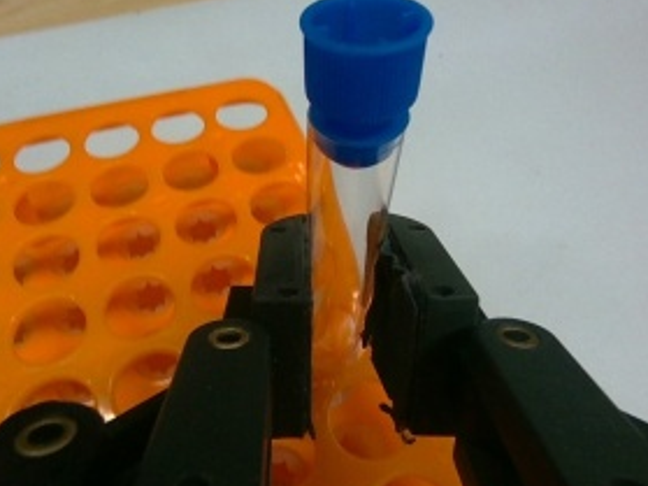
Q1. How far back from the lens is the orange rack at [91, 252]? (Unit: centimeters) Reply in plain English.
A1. In camera coordinates, the orange rack at [91, 252] has a depth of 13.9 cm.

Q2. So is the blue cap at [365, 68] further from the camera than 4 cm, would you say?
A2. yes

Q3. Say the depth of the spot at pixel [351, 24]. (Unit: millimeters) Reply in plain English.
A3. The spot at pixel [351, 24] has a depth from the camera of 59 mm.

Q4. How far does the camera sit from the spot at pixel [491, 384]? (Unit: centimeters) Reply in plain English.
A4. From where the picture was taken, the spot at pixel [491, 384] is about 6.6 cm away.

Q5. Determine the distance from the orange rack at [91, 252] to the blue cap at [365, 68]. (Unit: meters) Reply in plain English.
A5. The blue cap at [365, 68] lies at a distance from the orange rack at [91, 252] of about 0.111 m.

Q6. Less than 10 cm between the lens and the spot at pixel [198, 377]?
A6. yes

